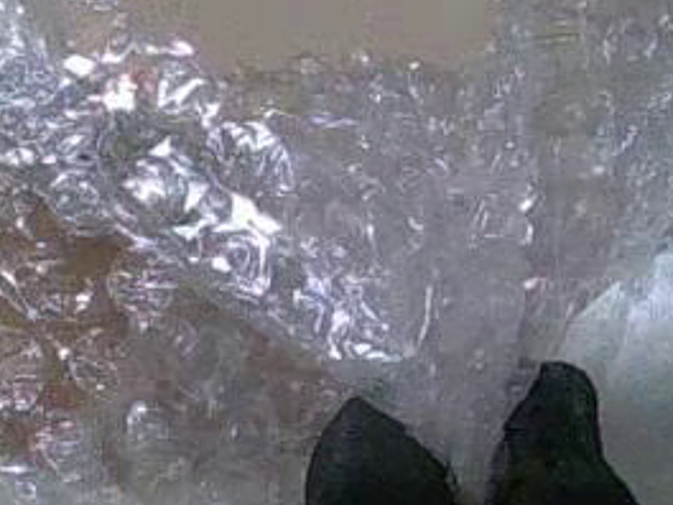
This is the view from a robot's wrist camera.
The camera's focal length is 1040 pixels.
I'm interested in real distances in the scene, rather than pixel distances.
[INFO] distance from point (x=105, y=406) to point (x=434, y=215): 1.8 inches
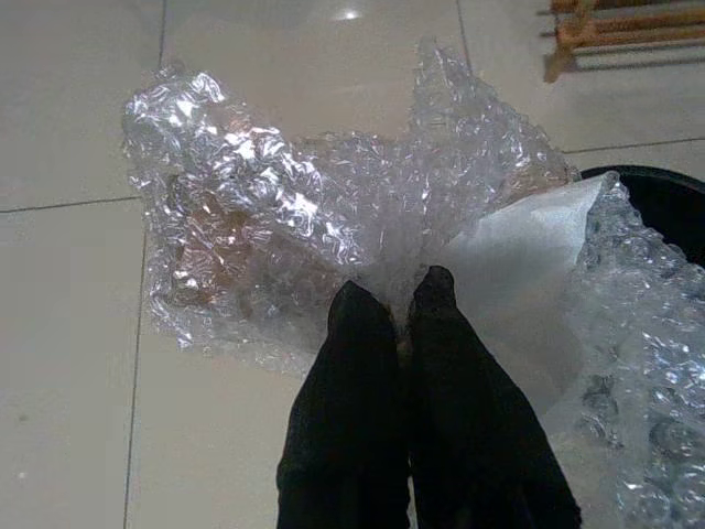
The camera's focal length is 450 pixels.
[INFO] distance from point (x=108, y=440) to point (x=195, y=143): 27.4 inches
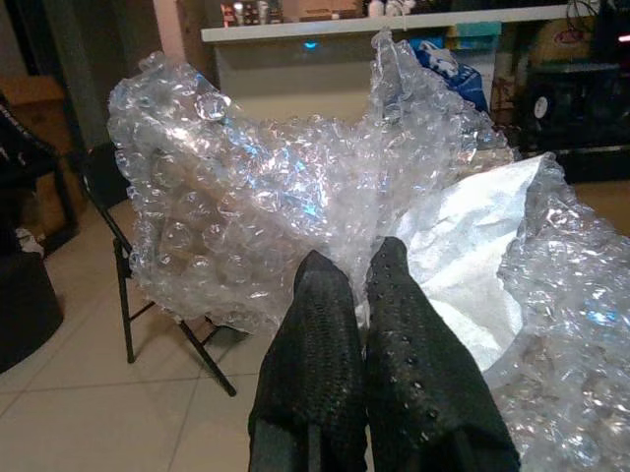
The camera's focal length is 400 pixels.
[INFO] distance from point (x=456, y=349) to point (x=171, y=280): 3.6 inches
